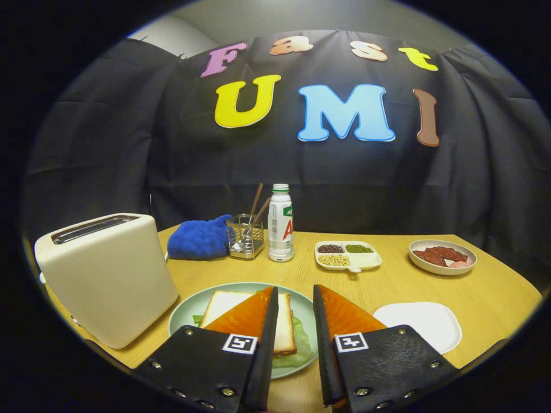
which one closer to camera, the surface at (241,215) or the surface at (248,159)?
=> the surface at (241,215)
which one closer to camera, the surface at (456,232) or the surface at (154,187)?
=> the surface at (456,232)
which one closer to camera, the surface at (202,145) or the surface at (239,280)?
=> the surface at (239,280)
